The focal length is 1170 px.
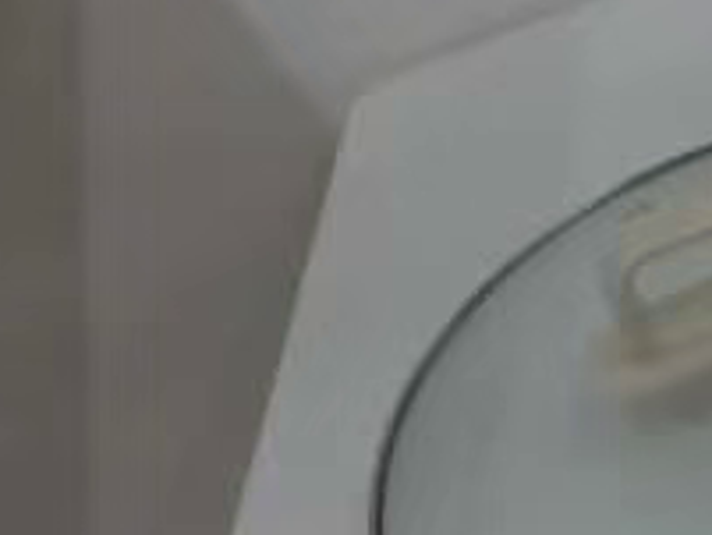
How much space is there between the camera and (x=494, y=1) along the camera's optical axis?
67.5cm

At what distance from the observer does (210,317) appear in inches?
32.54

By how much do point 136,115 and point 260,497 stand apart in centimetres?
37.2

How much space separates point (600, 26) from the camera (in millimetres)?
619

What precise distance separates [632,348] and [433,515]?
87 mm

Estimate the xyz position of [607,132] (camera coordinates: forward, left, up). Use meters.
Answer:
(0.521, -0.114, 0.061)

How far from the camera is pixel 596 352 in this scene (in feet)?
1.141

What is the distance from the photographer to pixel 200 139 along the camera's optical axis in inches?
29.64

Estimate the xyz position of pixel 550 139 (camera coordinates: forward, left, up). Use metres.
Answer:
(0.541, -0.091, 0.060)

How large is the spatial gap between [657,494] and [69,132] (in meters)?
0.518

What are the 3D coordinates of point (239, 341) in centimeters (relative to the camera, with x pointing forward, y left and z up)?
(83.5, 7.5, -5.1)

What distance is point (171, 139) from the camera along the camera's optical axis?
756 millimetres

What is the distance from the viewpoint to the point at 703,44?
1.806ft

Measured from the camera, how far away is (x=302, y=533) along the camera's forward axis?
1.328 feet

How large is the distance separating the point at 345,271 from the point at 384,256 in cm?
1.9

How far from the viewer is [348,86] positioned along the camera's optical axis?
2.360 feet

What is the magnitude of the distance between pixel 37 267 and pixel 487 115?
14.12 inches

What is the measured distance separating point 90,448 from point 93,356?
87 millimetres
